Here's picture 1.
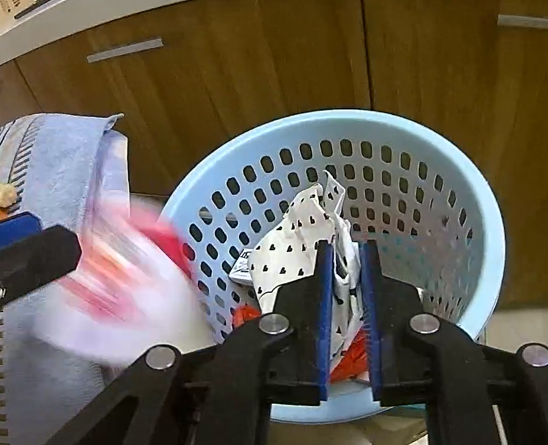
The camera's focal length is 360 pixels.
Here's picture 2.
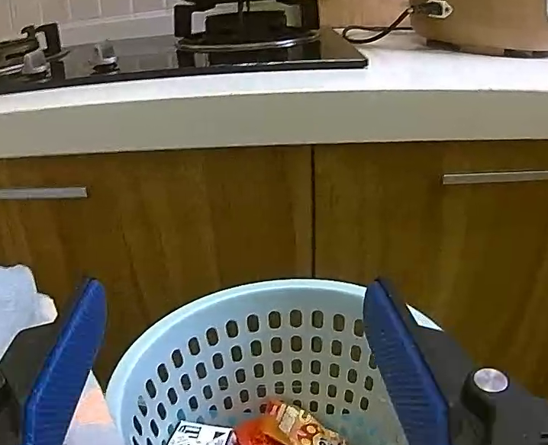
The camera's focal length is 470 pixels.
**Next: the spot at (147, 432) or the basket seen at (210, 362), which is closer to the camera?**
The spot at (147, 432) is in front.

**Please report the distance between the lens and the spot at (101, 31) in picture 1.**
Somewhere near 37.8 centimeters.

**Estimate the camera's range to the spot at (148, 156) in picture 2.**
43.2 centimeters, roughly.

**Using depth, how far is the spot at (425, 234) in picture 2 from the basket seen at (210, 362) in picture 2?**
About 24.8 centimeters, straight-line.

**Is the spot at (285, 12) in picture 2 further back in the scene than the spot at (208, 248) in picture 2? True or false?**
True.

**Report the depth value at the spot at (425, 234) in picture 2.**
The camera is 47.1 centimeters from the spot at (425, 234) in picture 2.

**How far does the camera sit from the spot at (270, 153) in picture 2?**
Roughly 42.9 centimeters.

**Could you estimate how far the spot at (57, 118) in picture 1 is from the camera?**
Close to 35.3 centimeters.

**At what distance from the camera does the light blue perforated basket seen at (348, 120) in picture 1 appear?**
The camera is 31.3 centimeters from the light blue perforated basket seen at (348, 120) in picture 1.

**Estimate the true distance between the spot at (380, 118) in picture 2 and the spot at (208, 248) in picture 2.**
Best guess: 21.8 centimeters.

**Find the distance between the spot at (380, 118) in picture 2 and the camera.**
Close to 39.6 centimeters.

